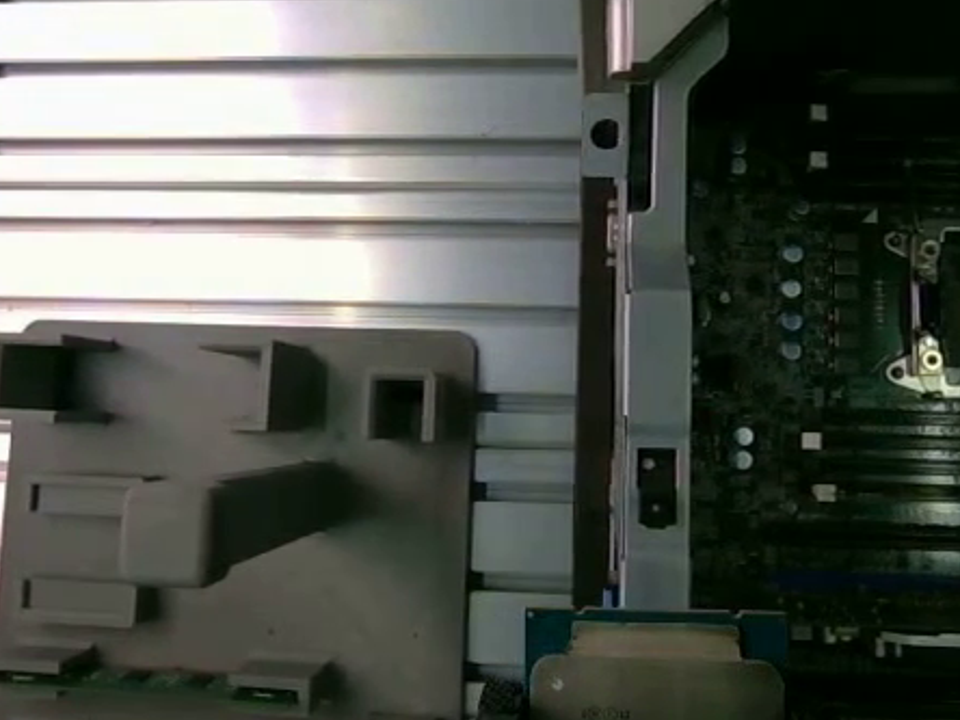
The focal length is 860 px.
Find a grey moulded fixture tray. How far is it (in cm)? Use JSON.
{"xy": [230, 494], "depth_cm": 26.0}
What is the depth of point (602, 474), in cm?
35.9
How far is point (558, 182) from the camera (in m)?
0.391
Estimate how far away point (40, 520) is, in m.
0.387
